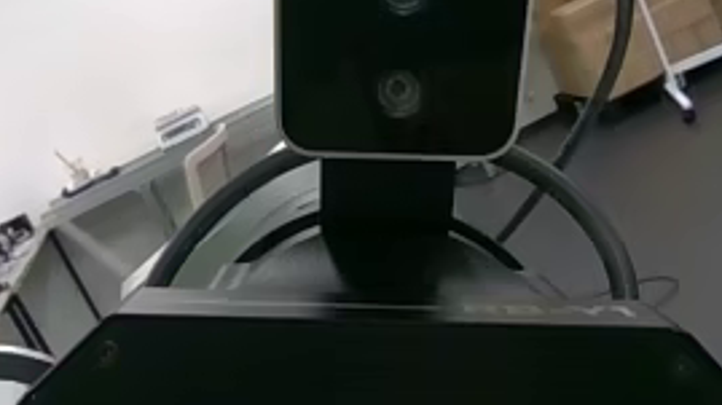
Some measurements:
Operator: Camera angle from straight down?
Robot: 77 deg
